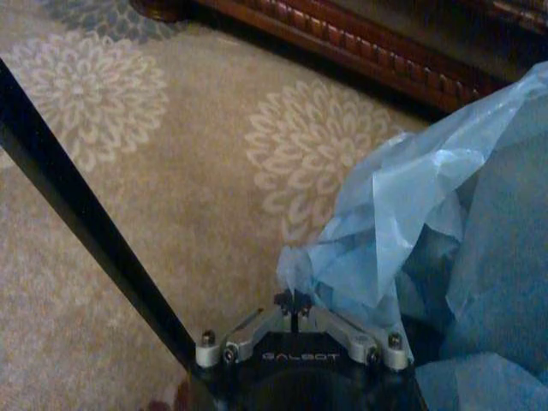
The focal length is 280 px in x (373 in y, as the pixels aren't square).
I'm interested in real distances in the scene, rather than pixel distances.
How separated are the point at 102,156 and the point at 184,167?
13.8 cm

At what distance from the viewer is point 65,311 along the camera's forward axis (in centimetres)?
35.4

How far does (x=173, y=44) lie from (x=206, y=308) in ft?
1.714

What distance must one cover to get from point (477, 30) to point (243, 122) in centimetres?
51.1

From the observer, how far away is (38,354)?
1.073ft

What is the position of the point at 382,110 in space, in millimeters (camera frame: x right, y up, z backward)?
(284, 200, -756)

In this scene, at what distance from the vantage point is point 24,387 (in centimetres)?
31.0

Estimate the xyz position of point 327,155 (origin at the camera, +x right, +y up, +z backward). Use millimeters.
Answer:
(111, 90, -623)

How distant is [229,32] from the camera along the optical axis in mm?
766

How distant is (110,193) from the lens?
453 millimetres

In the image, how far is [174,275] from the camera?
41.2 centimetres

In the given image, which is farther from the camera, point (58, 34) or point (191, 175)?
point (58, 34)

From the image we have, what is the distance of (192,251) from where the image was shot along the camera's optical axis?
0.438m

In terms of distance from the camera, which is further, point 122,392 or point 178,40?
point 178,40

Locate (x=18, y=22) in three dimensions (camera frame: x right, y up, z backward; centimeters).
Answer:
(-54.9, 29.6, -59.0)

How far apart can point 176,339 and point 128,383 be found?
5.33 inches

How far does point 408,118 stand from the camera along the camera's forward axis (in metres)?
0.766

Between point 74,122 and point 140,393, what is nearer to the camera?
point 140,393

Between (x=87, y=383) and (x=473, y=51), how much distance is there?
32.02 inches

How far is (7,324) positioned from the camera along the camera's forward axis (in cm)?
33.4

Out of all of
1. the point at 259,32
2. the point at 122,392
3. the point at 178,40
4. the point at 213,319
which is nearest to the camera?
the point at 122,392

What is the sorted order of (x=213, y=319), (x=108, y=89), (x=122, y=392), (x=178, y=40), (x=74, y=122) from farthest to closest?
(x=178, y=40)
(x=108, y=89)
(x=74, y=122)
(x=213, y=319)
(x=122, y=392)

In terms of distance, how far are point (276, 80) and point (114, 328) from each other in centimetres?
54.4
